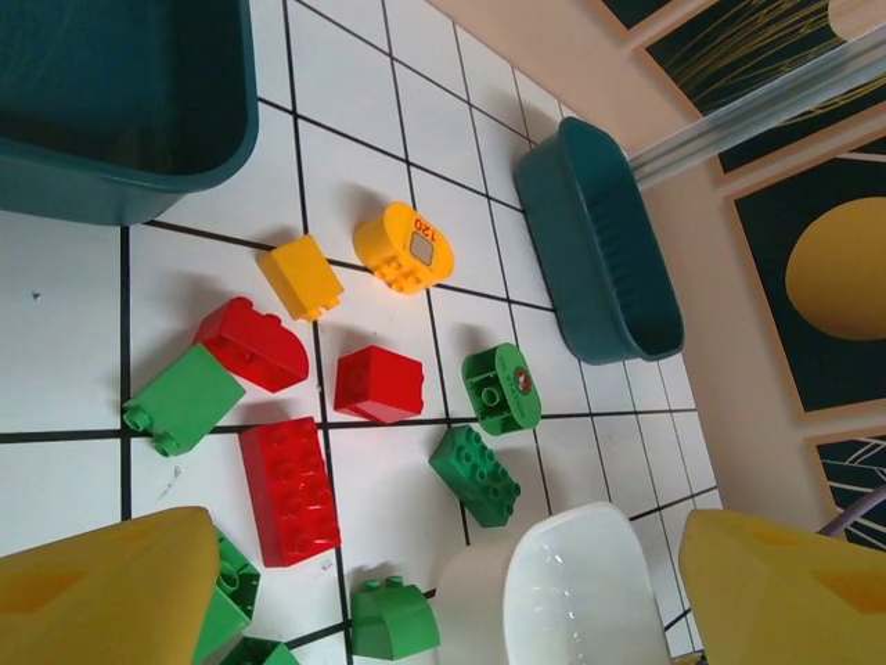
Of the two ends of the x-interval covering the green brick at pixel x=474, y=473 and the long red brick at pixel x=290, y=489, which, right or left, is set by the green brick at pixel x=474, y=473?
right
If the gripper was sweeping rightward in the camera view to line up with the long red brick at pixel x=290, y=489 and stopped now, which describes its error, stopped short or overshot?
overshot
